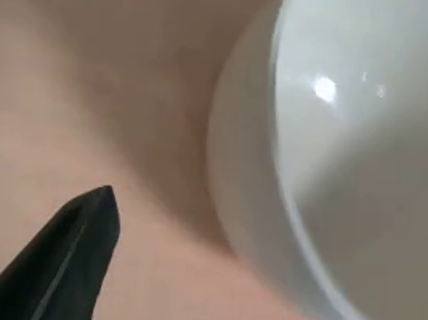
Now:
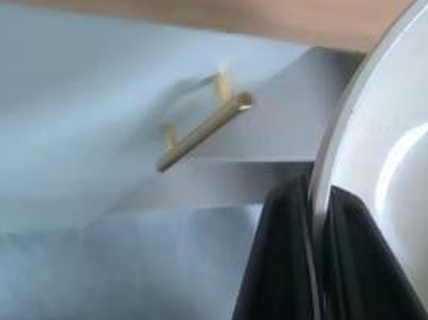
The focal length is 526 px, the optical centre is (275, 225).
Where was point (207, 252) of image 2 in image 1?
out of view
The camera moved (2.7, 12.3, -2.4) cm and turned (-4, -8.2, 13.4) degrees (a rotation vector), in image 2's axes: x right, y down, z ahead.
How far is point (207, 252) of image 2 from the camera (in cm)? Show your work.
In image 1: out of view, so can't triangulate
Depth by eye ≈ 101.9 cm
